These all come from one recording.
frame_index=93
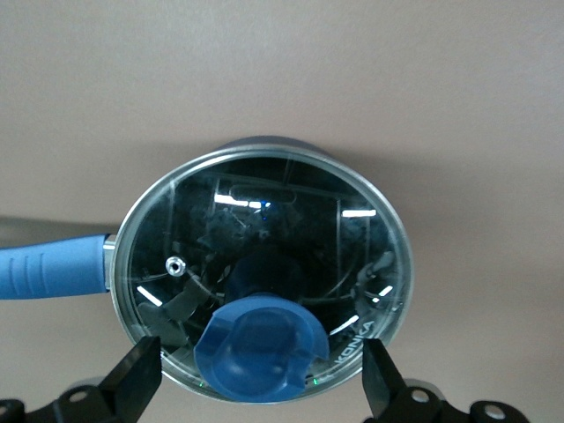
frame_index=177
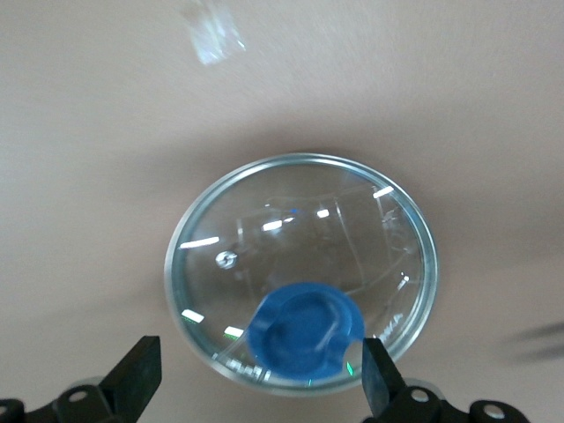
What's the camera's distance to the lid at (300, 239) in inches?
Looks like 8.6 inches.
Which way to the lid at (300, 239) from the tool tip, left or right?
Right, I think.
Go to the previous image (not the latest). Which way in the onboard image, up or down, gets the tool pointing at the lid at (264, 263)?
It's up.
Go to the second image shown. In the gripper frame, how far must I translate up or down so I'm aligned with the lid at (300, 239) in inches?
1.7 inches up relative to the gripper axis.
